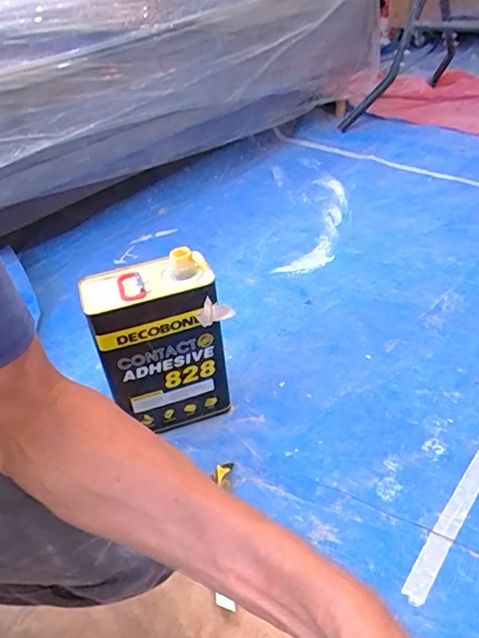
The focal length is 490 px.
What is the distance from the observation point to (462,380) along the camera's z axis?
2.531ft

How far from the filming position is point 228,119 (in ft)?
4.347

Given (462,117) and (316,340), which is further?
(462,117)

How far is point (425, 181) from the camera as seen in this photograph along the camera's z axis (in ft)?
4.603

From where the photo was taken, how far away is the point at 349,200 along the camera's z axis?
1.301 metres

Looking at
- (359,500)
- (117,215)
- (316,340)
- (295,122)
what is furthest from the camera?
(295,122)

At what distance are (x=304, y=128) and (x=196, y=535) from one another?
5.107ft

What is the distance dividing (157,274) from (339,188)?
2.859 ft

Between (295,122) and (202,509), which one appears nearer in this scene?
(202,509)

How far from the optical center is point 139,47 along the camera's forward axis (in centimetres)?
108.3

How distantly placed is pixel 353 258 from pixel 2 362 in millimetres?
885

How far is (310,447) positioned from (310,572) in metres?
0.442

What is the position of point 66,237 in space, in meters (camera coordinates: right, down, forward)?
(-0.409, -0.193, 1.159)

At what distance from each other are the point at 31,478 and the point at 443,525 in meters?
0.488

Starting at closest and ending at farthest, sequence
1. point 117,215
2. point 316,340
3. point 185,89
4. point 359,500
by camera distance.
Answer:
point 359,500, point 316,340, point 185,89, point 117,215

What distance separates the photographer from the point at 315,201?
4.238 feet

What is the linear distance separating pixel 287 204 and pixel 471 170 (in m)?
0.600

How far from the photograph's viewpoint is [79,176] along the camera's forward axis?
3.335 feet

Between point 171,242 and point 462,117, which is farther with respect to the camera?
point 462,117

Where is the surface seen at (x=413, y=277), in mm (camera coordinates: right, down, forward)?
(358, -84, 1007)

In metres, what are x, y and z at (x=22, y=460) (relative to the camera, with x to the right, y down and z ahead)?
(-0.139, 0.091, 0.313)

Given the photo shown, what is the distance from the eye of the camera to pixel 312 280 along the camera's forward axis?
39.73 inches

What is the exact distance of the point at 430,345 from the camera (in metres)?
0.845
